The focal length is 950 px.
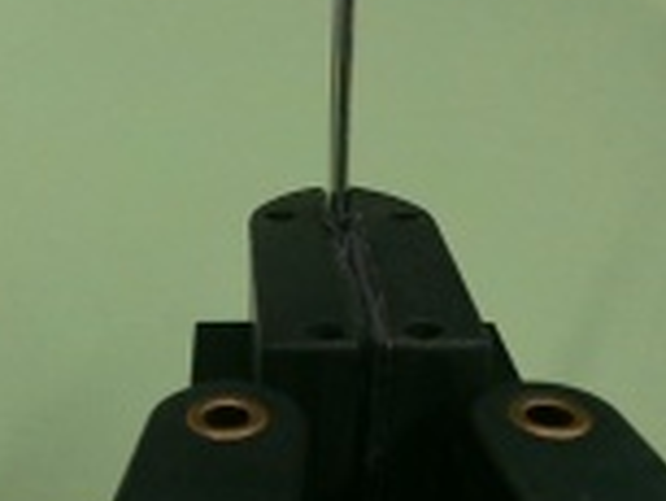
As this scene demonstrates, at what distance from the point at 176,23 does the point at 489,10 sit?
106mm

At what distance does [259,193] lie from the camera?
0.228 meters

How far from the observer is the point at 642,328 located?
237mm

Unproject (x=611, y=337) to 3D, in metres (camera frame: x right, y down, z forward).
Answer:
(0.067, 0.021, 0.232)

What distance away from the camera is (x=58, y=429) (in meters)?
0.172

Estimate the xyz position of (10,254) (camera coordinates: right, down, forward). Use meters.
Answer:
(-0.068, 0.001, 0.195)

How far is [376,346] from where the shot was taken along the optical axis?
0.085 m

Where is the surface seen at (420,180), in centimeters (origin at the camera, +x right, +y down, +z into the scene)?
(2.2, -1.8, 24.8)

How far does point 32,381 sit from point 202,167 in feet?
0.239

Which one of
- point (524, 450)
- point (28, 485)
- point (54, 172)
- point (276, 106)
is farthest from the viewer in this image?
point (276, 106)

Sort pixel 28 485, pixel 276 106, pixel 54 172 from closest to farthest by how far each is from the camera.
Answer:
pixel 28 485
pixel 54 172
pixel 276 106

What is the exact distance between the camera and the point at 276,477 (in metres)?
0.070

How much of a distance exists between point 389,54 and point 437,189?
5.3 cm

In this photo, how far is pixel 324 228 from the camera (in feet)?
0.349

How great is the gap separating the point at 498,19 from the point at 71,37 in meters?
0.137

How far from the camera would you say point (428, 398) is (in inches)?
3.32

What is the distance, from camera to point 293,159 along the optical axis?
0.239m

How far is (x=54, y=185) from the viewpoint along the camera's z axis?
0.211 m

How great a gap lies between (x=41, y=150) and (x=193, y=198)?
1.44 inches

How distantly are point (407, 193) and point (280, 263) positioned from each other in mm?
148

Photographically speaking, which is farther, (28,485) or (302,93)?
(302,93)

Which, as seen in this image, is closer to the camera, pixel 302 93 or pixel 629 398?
pixel 629 398
